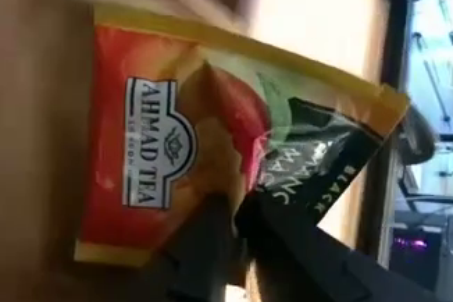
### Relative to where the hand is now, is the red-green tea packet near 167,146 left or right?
left

